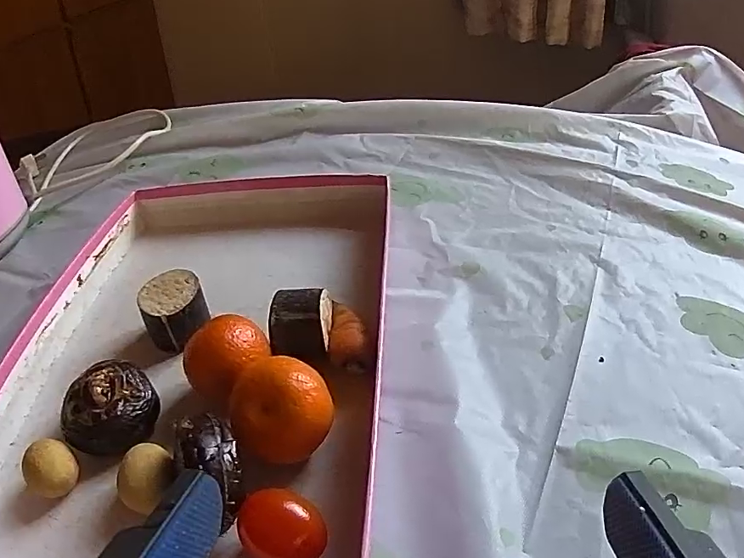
How broad is the orange located at (280, 400)?
38 millimeters
How far does the camera sit from the orange located at (280, 400)?
181 millimeters
